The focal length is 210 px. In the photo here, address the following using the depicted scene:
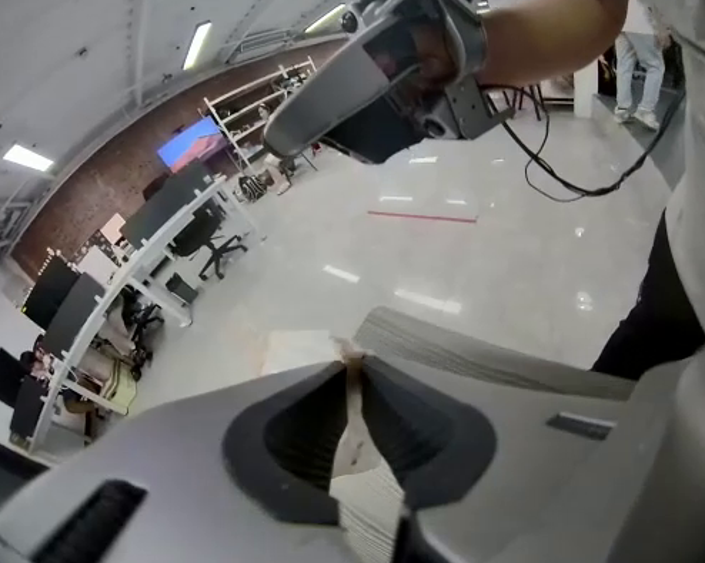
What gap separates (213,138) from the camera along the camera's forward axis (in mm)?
2858

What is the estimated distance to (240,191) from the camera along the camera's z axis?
10.072 feet

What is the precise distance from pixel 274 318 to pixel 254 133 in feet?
13.289

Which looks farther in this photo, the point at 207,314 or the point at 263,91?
the point at 263,91

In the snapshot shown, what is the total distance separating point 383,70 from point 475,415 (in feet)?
0.489

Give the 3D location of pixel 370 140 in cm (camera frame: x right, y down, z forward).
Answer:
(1.3, -9.5, 12.5)

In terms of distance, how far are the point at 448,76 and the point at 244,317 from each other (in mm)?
1619

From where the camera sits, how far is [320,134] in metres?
0.098

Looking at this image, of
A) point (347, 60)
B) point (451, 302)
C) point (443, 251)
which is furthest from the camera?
point (443, 251)

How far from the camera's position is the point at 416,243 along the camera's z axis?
4.151 ft

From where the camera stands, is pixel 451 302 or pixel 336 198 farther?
pixel 336 198

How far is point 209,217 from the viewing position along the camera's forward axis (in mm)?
1665

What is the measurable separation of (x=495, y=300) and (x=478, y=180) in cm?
103.3

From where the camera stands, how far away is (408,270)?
1.165 metres

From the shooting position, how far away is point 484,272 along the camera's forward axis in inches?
38.05

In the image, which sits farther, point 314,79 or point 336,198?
point 336,198

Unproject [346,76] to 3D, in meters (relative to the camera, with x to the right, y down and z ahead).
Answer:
(-0.003, -0.099, 0.076)

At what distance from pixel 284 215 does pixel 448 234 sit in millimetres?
1680

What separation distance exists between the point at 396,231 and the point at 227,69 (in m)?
4.850

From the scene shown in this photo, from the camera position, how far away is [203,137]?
2.744m

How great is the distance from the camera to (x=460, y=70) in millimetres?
79

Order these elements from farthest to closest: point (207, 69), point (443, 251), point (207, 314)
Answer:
1. point (207, 69)
2. point (207, 314)
3. point (443, 251)

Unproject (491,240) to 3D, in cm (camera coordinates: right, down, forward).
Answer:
(76.8, -20.9, 105.2)
